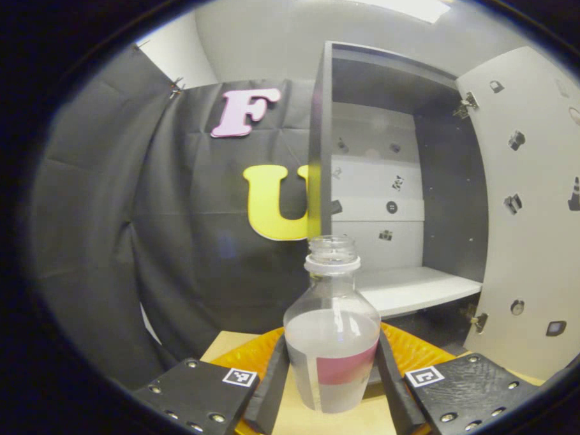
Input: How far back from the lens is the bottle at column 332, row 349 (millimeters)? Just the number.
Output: 83
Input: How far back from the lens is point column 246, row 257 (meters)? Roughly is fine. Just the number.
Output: 0.72
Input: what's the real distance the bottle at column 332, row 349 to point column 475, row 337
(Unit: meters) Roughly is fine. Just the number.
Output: 0.48
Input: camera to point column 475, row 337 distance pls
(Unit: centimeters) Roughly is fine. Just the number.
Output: 24
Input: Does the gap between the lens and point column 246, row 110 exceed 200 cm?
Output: no
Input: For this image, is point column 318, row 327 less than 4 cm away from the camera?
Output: no
